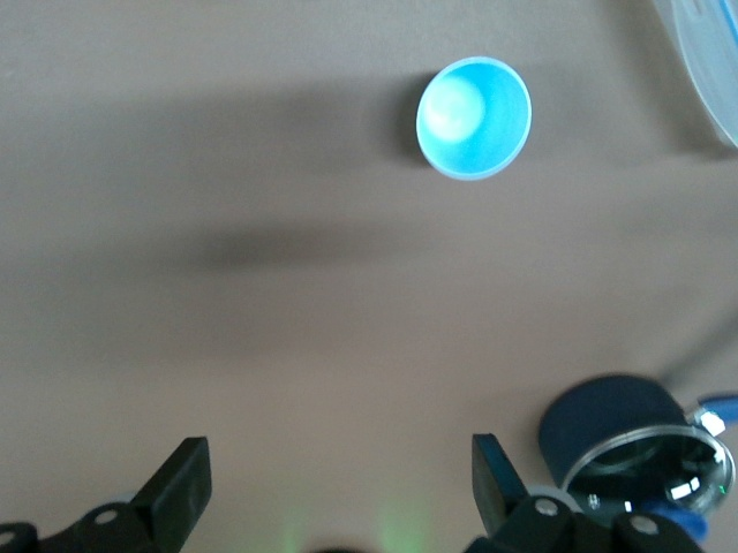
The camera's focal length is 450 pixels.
I'm aiming for the blue cup at (473, 126): left or right from here?
right

How far must the jaws travel forward to reach the level of the blue cup at (473, 126) (inches)?
8.3in

how much up/down does the arm need to go, in the end effector's frame, to face the blue cup at (473, 126) straight on
Give it in inches.
up: 6.2in

